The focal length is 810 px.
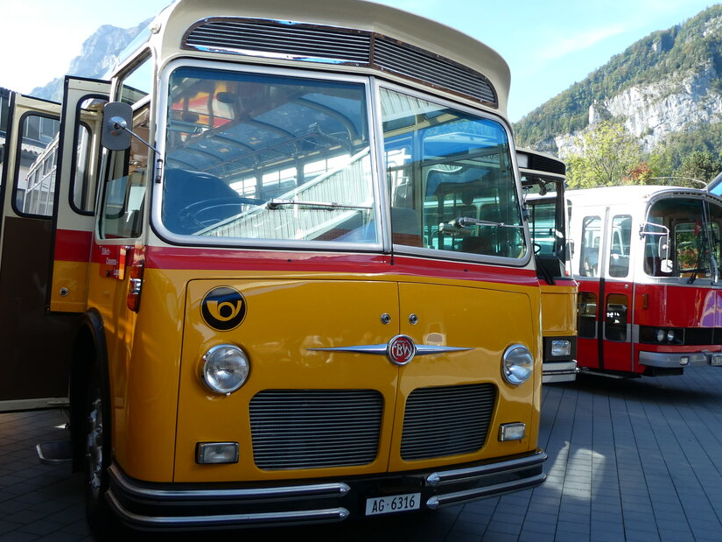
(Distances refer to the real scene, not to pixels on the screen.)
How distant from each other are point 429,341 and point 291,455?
2.94 ft

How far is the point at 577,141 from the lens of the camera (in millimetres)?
63584

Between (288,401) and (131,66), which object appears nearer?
(288,401)

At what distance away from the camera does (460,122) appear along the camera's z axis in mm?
4874

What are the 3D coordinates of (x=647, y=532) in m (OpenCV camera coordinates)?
(1.85, 1.69, 5.32)

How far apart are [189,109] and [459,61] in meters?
1.76

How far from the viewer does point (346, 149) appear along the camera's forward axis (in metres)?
4.27

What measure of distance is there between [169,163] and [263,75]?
698 millimetres

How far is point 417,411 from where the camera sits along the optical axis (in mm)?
4145

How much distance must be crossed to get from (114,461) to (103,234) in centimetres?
145

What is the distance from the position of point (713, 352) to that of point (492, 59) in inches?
295

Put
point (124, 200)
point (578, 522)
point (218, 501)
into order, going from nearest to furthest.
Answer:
1. point (218, 501)
2. point (124, 200)
3. point (578, 522)

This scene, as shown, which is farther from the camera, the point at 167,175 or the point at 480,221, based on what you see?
the point at 480,221

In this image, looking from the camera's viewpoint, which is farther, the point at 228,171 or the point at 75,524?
the point at 75,524

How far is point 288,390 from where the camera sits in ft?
12.5

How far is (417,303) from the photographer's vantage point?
413 cm

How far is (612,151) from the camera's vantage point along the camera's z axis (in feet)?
201

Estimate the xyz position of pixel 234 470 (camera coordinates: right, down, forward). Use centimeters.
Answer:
(-58, 91, 373)

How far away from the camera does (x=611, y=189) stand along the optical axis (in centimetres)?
1182

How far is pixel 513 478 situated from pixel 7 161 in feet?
13.2

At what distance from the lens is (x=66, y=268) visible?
532 cm

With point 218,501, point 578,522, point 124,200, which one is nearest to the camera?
point 218,501

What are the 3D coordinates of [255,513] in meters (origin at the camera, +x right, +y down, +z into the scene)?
(-0.47, 1.09, 3.67)
